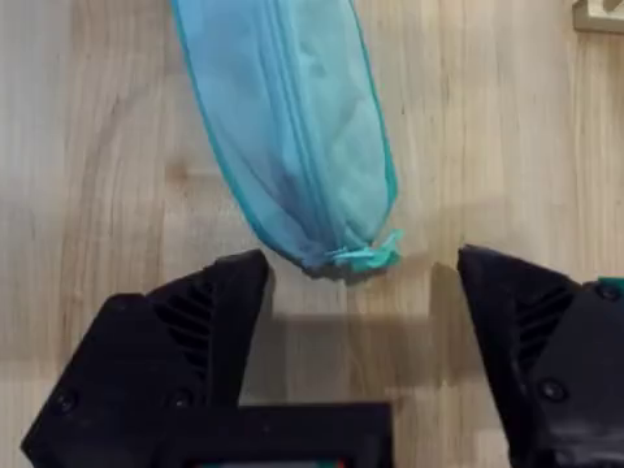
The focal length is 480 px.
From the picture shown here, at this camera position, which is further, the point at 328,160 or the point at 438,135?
the point at 438,135

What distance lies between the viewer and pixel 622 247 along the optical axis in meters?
0.261

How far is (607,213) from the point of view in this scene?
0.861ft

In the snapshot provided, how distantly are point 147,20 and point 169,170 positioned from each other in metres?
0.079

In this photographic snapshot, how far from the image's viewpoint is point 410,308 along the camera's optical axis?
248 millimetres

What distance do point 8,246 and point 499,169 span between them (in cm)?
25.1

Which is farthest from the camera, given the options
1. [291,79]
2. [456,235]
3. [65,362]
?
[456,235]

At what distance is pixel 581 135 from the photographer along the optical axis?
266 millimetres

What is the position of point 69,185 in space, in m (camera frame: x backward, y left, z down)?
(-0.240, 0.115, -0.024)

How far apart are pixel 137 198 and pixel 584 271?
24.4cm

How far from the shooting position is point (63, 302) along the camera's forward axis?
235mm

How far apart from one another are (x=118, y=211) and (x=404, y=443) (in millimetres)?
184

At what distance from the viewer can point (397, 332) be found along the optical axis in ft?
0.807

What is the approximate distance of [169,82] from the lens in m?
0.249

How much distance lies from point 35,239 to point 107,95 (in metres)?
0.077

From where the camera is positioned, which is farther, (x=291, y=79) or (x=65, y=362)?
(x=65, y=362)

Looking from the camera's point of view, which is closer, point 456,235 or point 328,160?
point 328,160

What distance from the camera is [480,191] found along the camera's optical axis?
0.257 metres

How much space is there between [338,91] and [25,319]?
17.7cm

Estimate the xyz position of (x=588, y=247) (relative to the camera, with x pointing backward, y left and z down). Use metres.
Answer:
(-0.260, -0.159, 0.008)

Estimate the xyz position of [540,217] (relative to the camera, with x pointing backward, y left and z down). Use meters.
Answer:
(-0.259, -0.129, -0.009)

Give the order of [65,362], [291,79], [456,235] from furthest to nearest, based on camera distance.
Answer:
1. [456,235]
2. [65,362]
3. [291,79]

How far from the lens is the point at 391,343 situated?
0.245 meters
